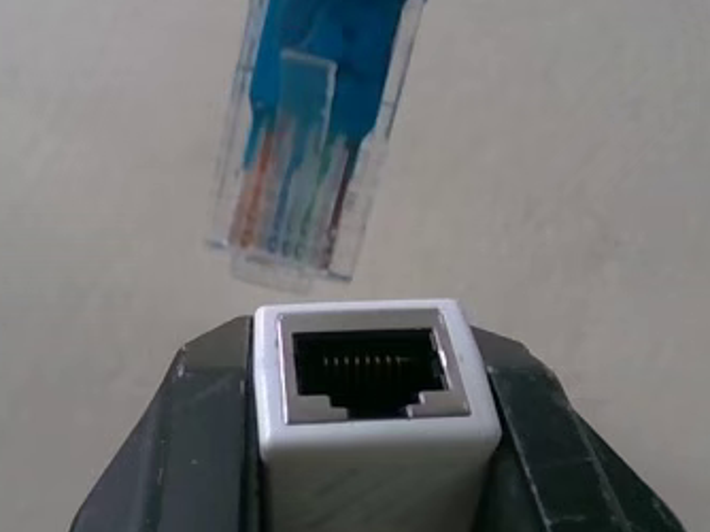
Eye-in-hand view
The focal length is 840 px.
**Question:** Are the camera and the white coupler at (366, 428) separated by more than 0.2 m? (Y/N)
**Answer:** N

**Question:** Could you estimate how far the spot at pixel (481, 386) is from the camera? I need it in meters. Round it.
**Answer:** 0.08

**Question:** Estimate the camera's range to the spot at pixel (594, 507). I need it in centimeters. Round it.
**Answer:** 7

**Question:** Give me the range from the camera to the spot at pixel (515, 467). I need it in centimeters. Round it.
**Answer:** 7

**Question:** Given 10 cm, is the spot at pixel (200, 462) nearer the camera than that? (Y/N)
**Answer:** Y

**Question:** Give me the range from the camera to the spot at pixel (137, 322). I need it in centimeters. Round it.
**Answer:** 11

